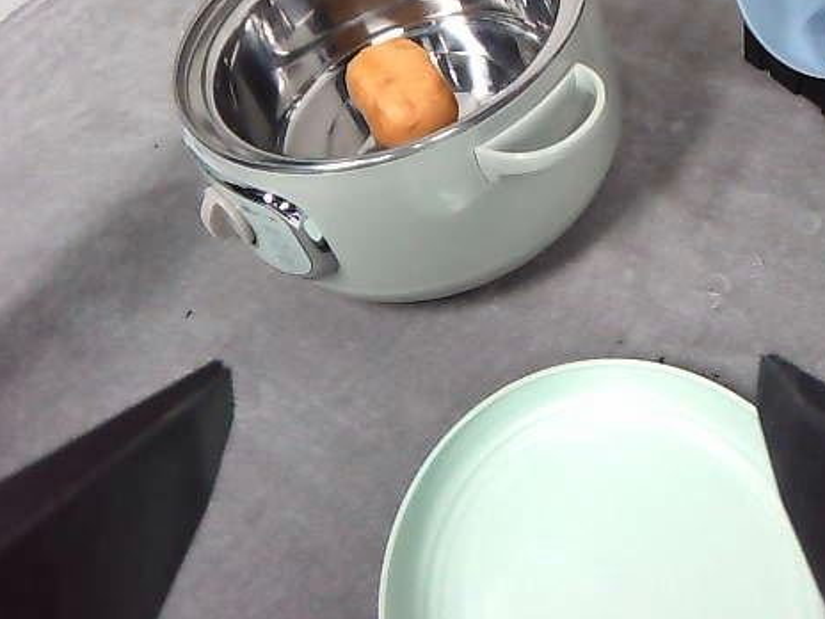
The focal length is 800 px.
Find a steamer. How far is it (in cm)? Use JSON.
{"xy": [429, 212], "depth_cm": 39.7}
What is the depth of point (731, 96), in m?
0.525
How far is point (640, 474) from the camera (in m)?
0.377
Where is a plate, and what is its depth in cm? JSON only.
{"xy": [603, 516], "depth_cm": 36.9}
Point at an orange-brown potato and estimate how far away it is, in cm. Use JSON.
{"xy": [399, 91], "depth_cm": 45.9}
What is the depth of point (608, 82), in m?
0.437
